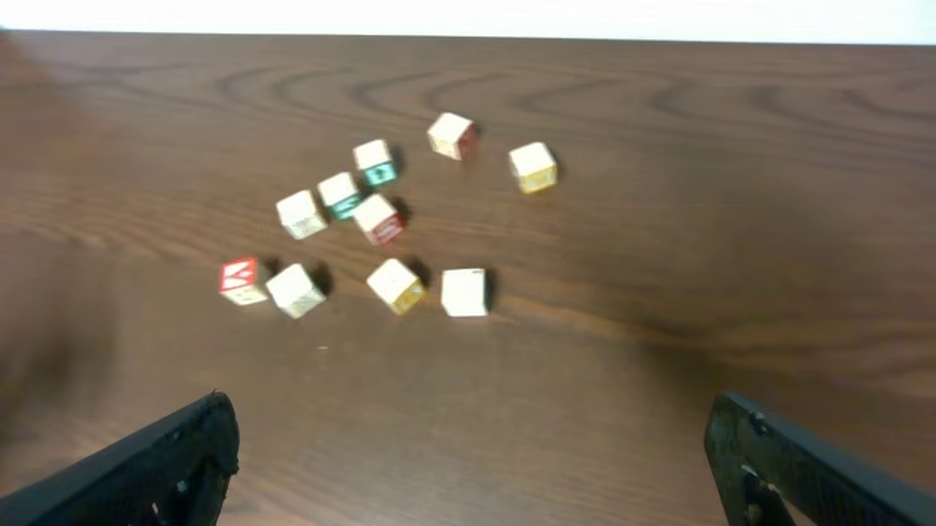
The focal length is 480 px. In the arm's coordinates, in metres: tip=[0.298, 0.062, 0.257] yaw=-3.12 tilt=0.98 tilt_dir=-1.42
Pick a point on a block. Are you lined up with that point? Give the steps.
Block: pixel (398, 287)
Where the gripper would land if lowered vertically: (538, 510)
Error right in the image ~ -0.101 m
Error up in the image ~ 0.160 m
Image right, in the arm's axes = (cos(yaw), sin(yaw)) = (cos(-3.12), sin(-3.12)) = (-1.000, -0.022)
Image up, in the arm's axes = (-sin(yaw), cos(yaw)) = (0.022, -1.000)
Move = error right * image right + error up * image up = -0.101 * (-1.000, -0.022) + 0.160 * (0.022, -1.000) = (0.105, -0.158) m
Goal = tip + move = (0.298, 0.062) + (0.105, -0.158) = (0.403, -0.096) m
Length of the move = sqrt(0.105**2 + (-0.158)**2) = 0.190 m
Lined up (within 0.02 m)? 0.190 >= 0.02, so no
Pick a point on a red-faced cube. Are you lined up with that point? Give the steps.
Red-faced cube: pixel (244, 275)
Where the gripper would land if lowered vertically: (538, 510)
Error right in the image ~ -0.244 m
Error up in the image ~ 0.183 m
Image right, in the arm's axes = (cos(yaw), sin(yaw)) = (cos(-3.12), sin(-3.12)) = (-1.000, -0.022)
Image up, in the arm's axes = (-sin(yaw), cos(yaw)) = (0.022, -1.000)
Move = error right * image right + error up * image up = -0.244 * (-1.000, -0.022) + 0.183 * (0.022, -1.000) = (0.248, -0.178) m
Goal = tip + move = (0.298, 0.062) + (0.248, -0.178) = (0.546, -0.116) m
Length of the move = sqrt(0.248**2 + (-0.178)**2) = 0.305 m
Lined up (within 0.02 m)? 0.305 >= 0.02, so no
